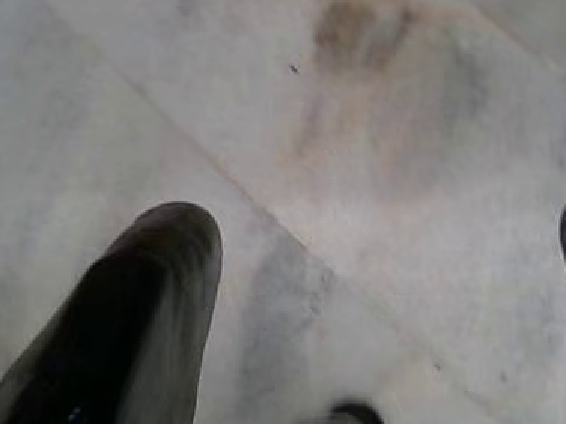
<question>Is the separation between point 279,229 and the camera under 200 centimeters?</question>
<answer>yes</answer>
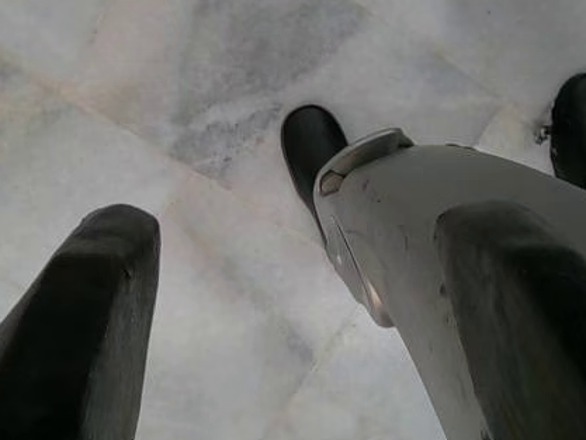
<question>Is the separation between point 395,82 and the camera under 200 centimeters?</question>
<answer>yes</answer>
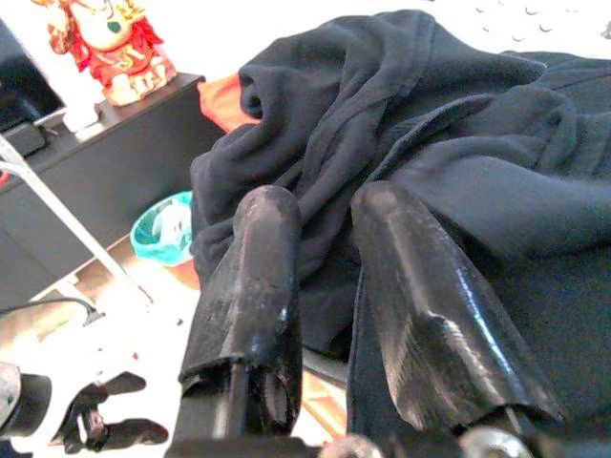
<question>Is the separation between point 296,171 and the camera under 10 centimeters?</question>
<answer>no</answer>
